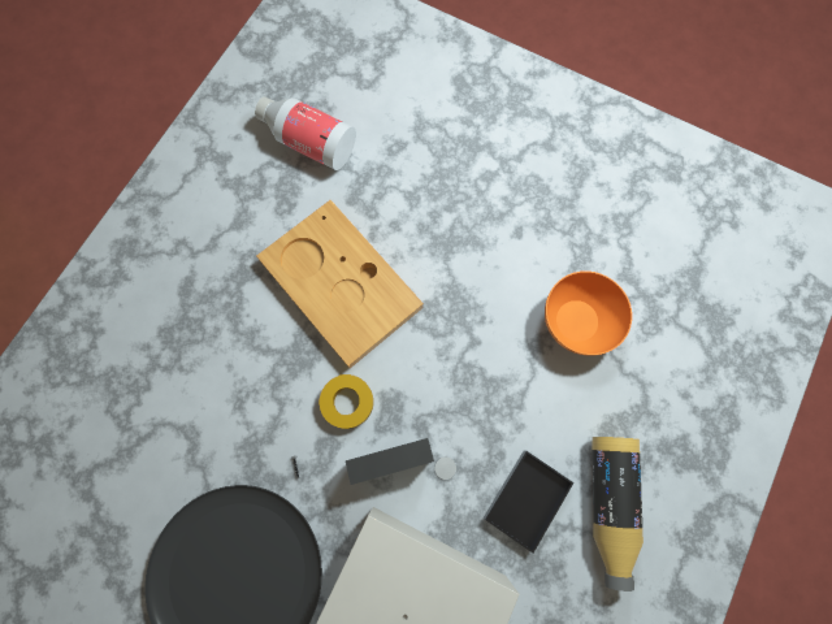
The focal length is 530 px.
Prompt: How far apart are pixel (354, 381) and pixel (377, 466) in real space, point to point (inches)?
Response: 4.3 inches

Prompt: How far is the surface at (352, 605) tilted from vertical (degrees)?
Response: 90 deg

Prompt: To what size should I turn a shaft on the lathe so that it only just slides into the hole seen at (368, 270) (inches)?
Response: 0.9 inches

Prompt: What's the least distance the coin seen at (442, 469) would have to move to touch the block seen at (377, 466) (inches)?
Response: 0.2 inches

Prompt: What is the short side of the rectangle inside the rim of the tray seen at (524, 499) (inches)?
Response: 2.3 inches

